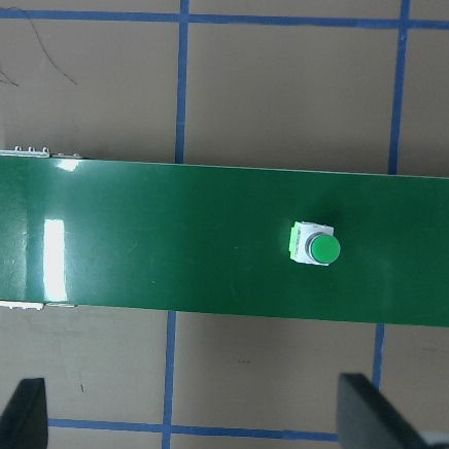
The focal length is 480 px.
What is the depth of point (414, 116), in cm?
53.4
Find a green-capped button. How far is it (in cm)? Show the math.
Pixel: (325, 247)
Endpoints: (310, 249), (340, 249)
Apparent size = 340 - 310 = 30 px
Real size ≈ 2.6 cm
Distance from the camera = focal length * real size / apparent size = 480 * 2.6 / 30 = 41.6 cm
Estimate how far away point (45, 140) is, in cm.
55.2
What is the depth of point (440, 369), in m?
0.549
